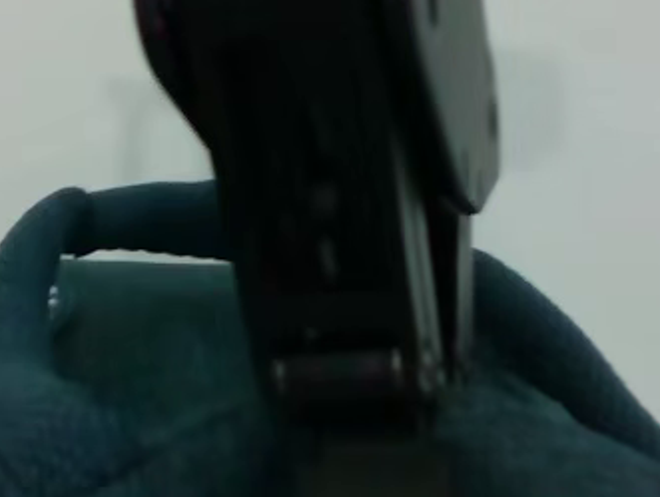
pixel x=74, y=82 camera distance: 449 millimeters
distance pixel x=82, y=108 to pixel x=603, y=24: 229 millimeters
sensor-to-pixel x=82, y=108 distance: 446 millimeters
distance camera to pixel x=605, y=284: 478 millimeters
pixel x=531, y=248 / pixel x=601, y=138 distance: 64 millimeters
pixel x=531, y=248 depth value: 474 millimeters
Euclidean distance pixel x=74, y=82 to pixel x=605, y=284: 217 millimeters
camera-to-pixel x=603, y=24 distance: 532 millimeters
